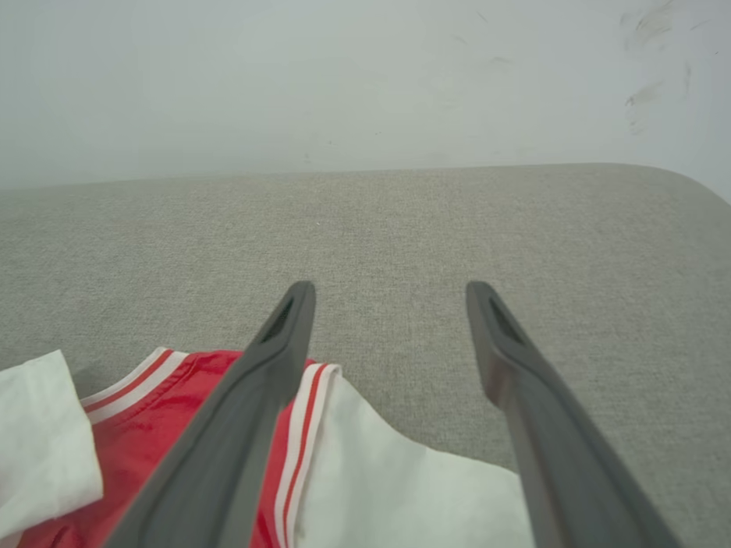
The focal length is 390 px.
[request] Work out how far the pale wall near (279, 72) is from the camera's viewpoint.
[reply] approx. 49.7cm
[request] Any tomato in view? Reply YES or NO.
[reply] NO
